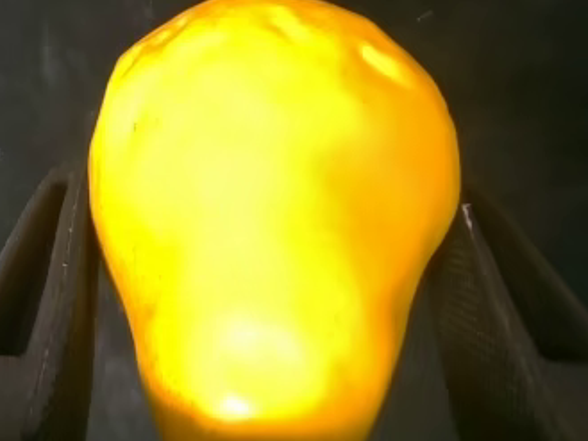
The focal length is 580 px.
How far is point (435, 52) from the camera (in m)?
0.131
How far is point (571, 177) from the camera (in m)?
0.140
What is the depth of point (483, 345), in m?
0.089
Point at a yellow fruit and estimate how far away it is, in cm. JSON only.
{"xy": [274, 152], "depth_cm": 7.9}
